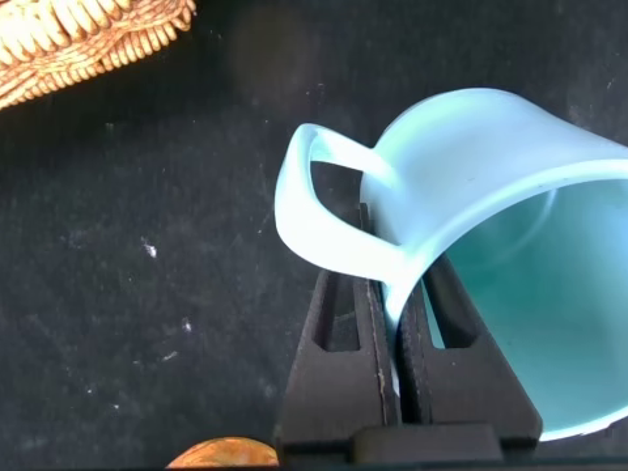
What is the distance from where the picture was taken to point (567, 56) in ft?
0.545

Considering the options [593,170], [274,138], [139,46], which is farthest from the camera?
[274,138]

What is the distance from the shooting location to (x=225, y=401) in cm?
19.6

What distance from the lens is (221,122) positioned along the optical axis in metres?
0.158

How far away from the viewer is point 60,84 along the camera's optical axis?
0.479 feet

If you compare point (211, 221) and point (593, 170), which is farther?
point (211, 221)

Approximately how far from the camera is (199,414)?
7.72 inches

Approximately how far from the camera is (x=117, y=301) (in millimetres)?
175

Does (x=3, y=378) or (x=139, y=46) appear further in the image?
(x=3, y=378)

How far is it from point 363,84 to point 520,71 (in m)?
0.066

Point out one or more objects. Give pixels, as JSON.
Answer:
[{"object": "light blue cup", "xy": [559, 301]}]

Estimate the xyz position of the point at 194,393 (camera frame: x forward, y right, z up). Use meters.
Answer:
(0.193, -0.053, -0.071)

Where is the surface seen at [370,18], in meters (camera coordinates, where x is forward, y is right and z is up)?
(0.153, 0.021, 0.079)

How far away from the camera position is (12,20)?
0.086m

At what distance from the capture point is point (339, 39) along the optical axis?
0.154 m

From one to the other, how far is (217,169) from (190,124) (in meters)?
0.019

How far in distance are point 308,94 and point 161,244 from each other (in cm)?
8.1

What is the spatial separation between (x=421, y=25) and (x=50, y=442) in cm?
23.4
